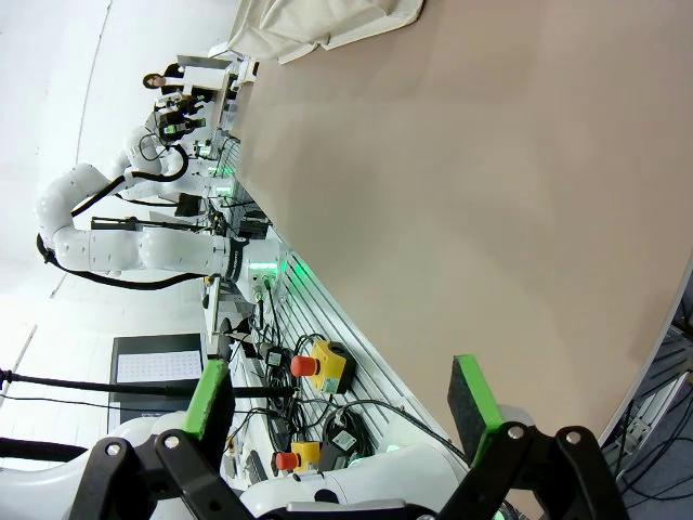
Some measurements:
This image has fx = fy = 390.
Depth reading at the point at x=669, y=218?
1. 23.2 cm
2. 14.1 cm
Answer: 2.
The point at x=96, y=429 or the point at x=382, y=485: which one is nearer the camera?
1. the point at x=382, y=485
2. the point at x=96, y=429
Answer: 1.
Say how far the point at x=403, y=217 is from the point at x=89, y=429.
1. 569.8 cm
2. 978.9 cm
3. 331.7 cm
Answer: 3.
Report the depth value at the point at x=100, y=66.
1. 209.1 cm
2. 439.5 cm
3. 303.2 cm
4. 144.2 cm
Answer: 2.
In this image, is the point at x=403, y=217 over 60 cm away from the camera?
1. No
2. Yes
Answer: 1.
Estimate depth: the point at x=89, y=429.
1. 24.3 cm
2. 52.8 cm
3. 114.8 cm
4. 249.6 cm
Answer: 4.
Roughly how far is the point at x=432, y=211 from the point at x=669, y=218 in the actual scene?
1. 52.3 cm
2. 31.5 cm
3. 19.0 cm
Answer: 3.
